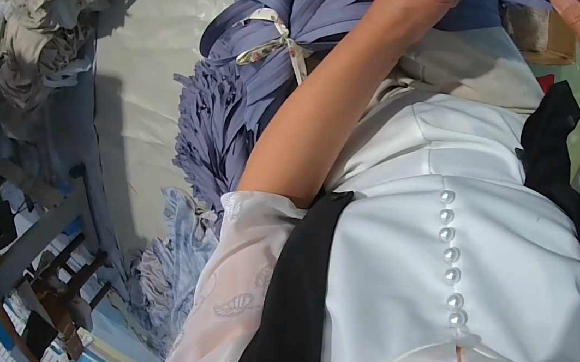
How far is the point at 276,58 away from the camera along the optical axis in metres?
0.346

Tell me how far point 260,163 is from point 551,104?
0.338 metres

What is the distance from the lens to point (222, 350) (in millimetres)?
207

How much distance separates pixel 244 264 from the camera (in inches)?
10.75

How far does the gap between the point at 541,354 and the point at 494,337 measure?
29mm

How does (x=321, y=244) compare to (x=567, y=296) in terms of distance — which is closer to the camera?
(x=567, y=296)

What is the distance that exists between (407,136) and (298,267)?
161 millimetres

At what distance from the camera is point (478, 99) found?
31.9cm

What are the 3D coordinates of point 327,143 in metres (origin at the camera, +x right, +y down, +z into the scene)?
(0.034, -0.034, 0.306)

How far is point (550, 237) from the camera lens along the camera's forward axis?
6.37 inches

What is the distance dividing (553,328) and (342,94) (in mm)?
235

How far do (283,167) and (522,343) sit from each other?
0.774 ft

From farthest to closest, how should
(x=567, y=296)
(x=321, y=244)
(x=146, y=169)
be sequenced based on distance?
1. (x=146, y=169)
2. (x=321, y=244)
3. (x=567, y=296)

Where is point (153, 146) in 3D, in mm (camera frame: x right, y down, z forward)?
(-493, -125, 1124)

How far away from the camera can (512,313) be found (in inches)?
5.60

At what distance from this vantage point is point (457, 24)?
287mm

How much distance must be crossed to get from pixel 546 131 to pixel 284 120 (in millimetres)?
274

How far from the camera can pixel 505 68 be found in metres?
0.305

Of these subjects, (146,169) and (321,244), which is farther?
(146,169)

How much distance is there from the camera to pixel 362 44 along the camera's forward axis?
248 millimetres

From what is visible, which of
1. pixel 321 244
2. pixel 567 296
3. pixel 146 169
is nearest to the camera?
pixel 567 296

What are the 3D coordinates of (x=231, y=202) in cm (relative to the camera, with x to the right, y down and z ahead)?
(-5.7, 1.9, 31.9)
